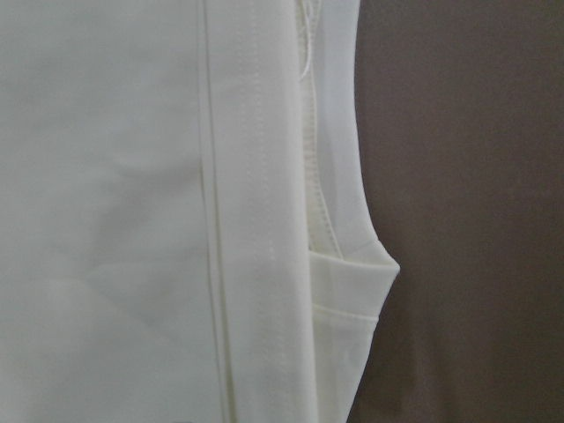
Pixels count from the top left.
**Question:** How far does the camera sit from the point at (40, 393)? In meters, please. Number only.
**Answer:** 0.148

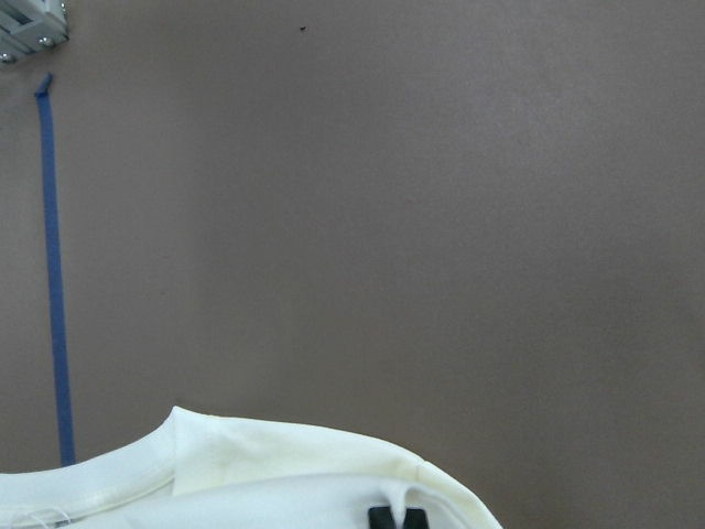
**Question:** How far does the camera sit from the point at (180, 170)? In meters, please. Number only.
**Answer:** 0.310

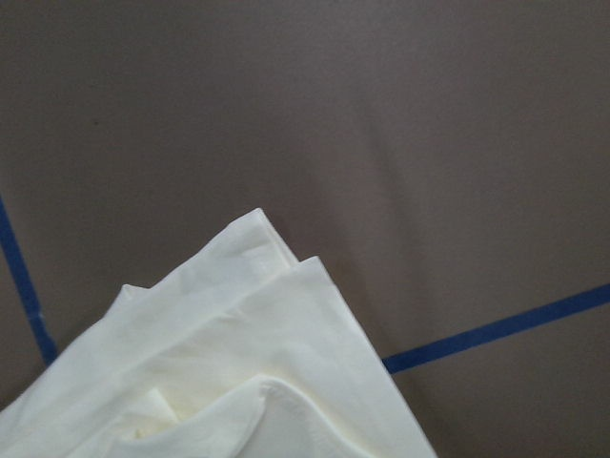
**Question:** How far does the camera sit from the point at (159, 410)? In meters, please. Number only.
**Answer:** 0.251

